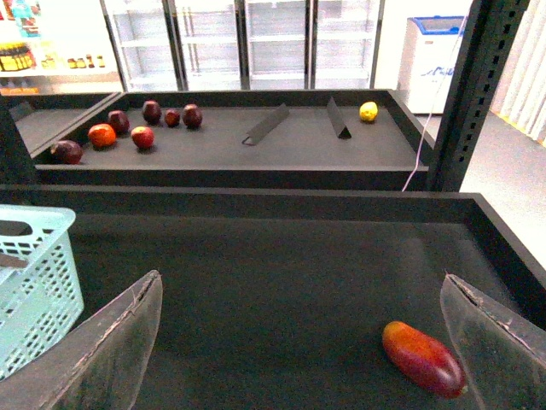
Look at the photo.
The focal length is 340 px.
To slide the yellow fruit at 368,108 away from the apple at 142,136, which way do I push it, left or right, from the camera's view?
Right
To help someone find the yellow fruit at 368,108, should I tell them to look left of the apple in the image?
No
Pulling the oblong red-orange fruit at 421,358 toward the side edge of the photo it's closest to: right or left?
Right
In a mirror-image copy of the picture, is the oblong red-orange fruit at 421,358 farther right than the orange fruit at 101,134?
No
